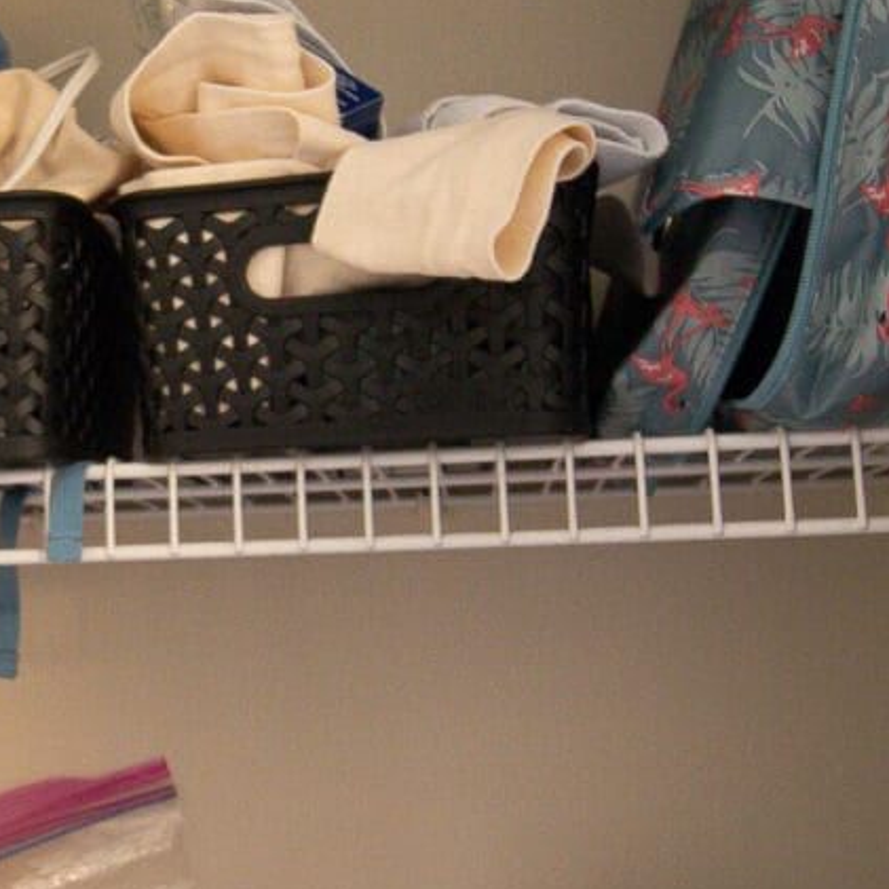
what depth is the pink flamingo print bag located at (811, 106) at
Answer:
Close to 90.1 cm.
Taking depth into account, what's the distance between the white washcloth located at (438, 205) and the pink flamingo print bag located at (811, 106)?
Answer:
roughly 17.0 cm
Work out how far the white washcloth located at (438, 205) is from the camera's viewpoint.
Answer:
88.6 cm.
